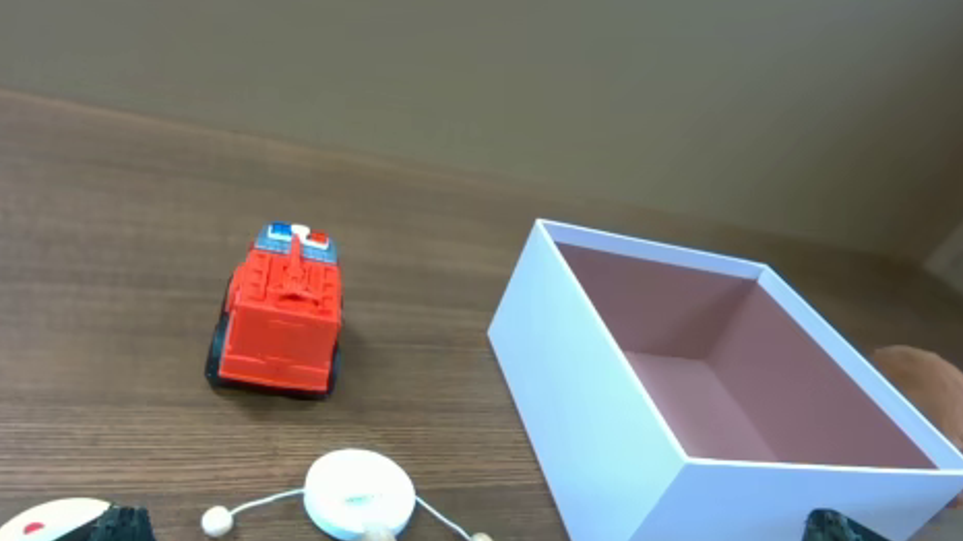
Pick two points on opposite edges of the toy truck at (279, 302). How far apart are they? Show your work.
True size: about 8.3 cm
Edge pixels: (269, 389), (289, 226)
Size in the image = sqrt((289 - 269)^2 + (389 - 226)^2) = 164 px
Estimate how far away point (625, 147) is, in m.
0.72
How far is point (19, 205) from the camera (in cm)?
40.0
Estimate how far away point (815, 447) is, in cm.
42.0
